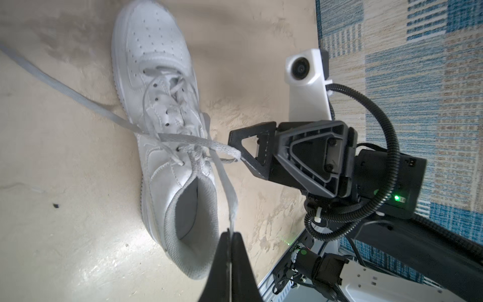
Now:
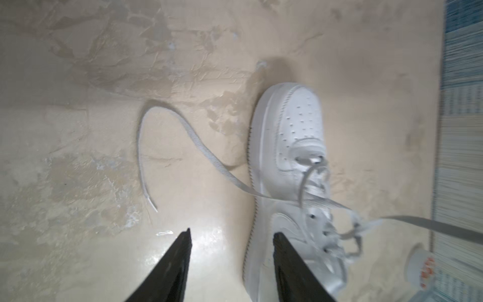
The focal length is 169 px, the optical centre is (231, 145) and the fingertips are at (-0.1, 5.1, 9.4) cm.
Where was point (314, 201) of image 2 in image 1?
[168, 111]
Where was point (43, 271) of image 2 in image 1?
out of view
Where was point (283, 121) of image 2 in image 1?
[129, 37]
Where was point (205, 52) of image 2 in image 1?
out of view
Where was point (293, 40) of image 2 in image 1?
out of view
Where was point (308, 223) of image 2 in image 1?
[164, 130]
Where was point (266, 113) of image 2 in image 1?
[115, 32]
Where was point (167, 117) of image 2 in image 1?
out of view
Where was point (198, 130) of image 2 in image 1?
[30, 57]
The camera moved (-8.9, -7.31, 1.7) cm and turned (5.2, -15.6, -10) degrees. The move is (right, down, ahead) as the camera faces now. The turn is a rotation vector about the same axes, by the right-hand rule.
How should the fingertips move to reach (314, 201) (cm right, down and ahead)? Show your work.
In image 1: (168, 111)
Lens distortion: small
Without the rotation = (168, 111) rotated by (-5.2, 15.6, 10) degrees = (222, 122)
Parallax in x = 222 − 314 = -92 px
Pixels from centre = 222 − 231 = -9 px
Depth = (focal length × move right − pixels from centre × move ahead) / parallax = (169 × (-8.9) − (-9) × 1.7) / (-92) = (-1504.1 − (-15.3)) / (-92) = -1488.8 / (-92) = 16.2 cm
Right of the camera ≈ 7.9 cm
Down from the camera ≈ 5.0 cm
From the fingertips = (right, down, depth) − fingertips = (7.9, 5.0, 16.2) − (-0.1, 5.1, 9.4) = (8.0, -0.1, 6.8) cm
Would closing now pinch that exact spot? no
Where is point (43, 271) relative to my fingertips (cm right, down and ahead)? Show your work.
In image 1: out of view, so can't triangulate
Depth by eye ≈ 15.5 cm
Right of the camera ≈ -17.3 cm
Down from the camera ≈ 10.9 cm
From the fingertips = (right, down, depth) − fingertips = (-17.3, 10.9, 15.5) − (-0.1, 5.1, 9.4) = (-17.2, 5.8, 6.1) cm
Would closing now pinch that exact spot? no
